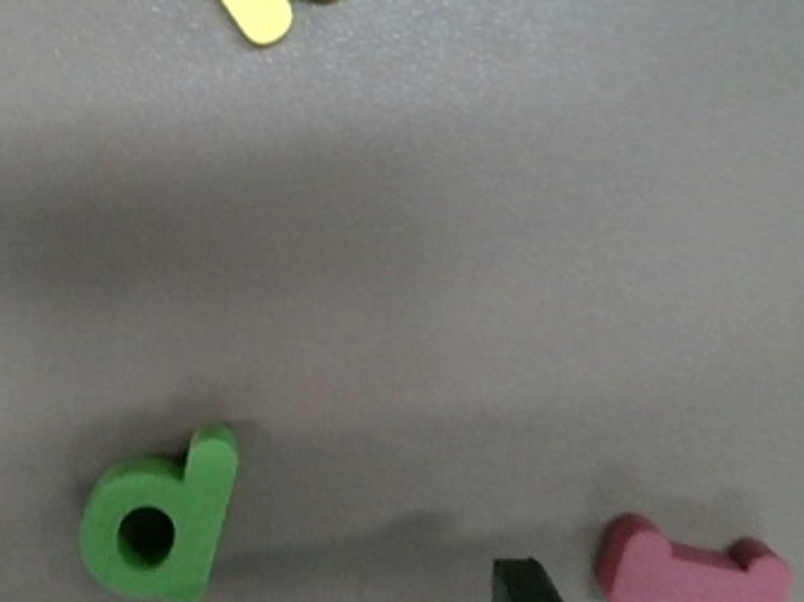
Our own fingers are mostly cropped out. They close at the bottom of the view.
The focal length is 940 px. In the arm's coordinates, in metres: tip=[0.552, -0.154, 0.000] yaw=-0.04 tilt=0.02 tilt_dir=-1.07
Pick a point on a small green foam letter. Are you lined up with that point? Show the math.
Small green foam letter: pixel (150, 530)
Where the gripper would land: (220, 577)
Offset right in the image ≈ -0.013 m
Offset up in the image ≈ 0.005 m
Image right, in the arm's axes = (cos(yaw), sin(yaw)) = (cos(-0.04), sin(-0.04)) = (0.999, -0.040)
Image up, in the arm's axes = (-sin(yaw), cos(yaw)) = (0.040, 0.999)
Move = offset right * image right + offset up * image up = -0.013 * (0.999, -0.040) + 0.005 * (0.040, 0.999) = (-0.013, 0.006) m
New position = tip + move = (0.552, -0.154) + (-0.013, 0.006) = (0.539, -0.148) m
Length of the move = sqrt((-0.013)^2 + 0.006^2) = 0.014 m
Lined up (within 0.02 m)? 0.014 < 0.02, so yes
